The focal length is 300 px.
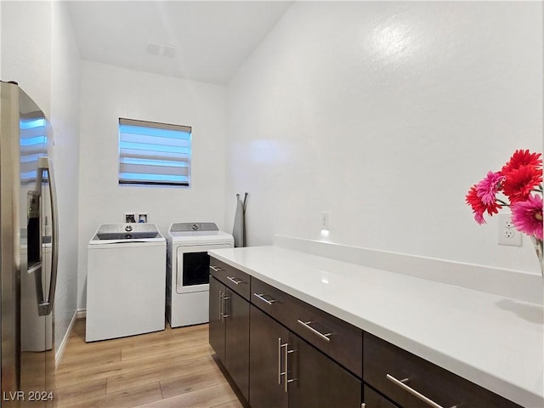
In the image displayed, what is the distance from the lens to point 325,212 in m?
1.98

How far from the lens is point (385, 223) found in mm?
1536

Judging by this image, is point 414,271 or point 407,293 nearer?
point 407,293

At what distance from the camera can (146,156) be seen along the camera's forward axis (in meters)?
3.58

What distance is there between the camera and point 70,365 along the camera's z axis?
2227 millimetres

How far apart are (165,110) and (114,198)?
1208 mm

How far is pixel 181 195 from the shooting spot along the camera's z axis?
3.71 m

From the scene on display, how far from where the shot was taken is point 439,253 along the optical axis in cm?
127

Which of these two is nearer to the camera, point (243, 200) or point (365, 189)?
point (365, 189)

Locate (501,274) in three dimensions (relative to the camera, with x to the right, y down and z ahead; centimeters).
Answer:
(82, 25, 105)

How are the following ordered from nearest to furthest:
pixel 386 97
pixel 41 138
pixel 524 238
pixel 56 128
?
1. pixel 524 238
2. pixel 41 138
3. pixel 386 97
4. pixel 56 128

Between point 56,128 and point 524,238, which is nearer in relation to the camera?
point 524,238

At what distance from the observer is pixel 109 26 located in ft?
8.69

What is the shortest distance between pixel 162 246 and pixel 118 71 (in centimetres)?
209

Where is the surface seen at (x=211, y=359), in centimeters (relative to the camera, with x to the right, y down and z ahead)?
(-48, 123, 233)

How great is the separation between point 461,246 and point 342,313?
61 centimetres

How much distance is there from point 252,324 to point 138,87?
3115 mm

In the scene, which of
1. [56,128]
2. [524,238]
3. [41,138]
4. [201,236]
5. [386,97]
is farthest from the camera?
[201,236]

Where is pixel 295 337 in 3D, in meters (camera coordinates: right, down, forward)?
(0.10, 0.56, 1.23)

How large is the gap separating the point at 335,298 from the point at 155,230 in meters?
2.70

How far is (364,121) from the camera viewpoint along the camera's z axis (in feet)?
5.52

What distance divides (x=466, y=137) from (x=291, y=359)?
1159 mm

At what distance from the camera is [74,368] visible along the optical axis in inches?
86.3
